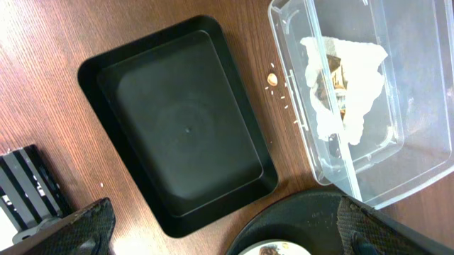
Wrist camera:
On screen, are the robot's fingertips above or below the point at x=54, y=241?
above
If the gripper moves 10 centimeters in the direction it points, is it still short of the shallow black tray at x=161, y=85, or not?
yes
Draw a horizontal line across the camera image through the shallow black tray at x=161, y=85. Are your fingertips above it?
no
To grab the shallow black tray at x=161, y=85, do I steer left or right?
left
